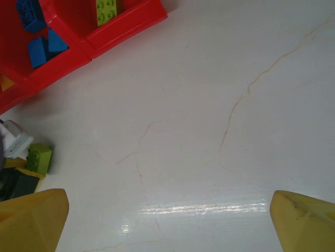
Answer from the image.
What's the image-vertical offset of the red three-bin plastic tray at (x=131, y=23) from the gripper's line in the wrist camera in mm? Return JSON. Count down as positive.
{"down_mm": -72}
Would the gripper have to move left or right to meet the red three-bin plastic tray at (x=131, y=23)? Return JSON.
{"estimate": "left"}
What's the approach-axis offset to the red three-bin plastic tray at (x=131, y=23) from the fingertips in mm? Return JSON.
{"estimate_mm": 206}
